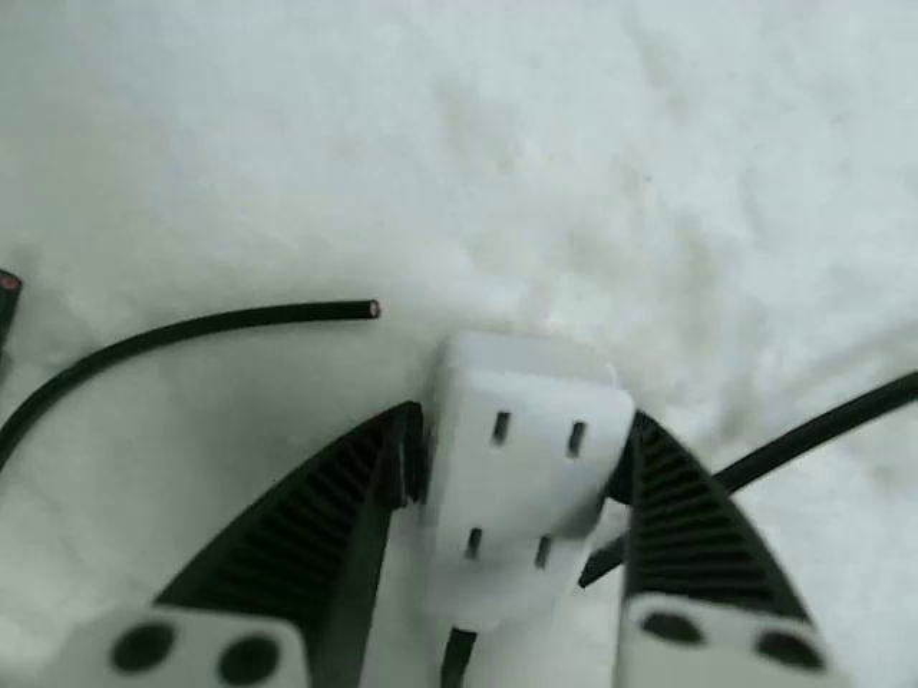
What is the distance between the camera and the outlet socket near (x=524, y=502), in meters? Approximately 0.117 meters.
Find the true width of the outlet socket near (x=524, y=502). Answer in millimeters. Around 31 millimeters across.
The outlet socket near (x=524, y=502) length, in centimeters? Roughly 5.8 centimeters at its longest.
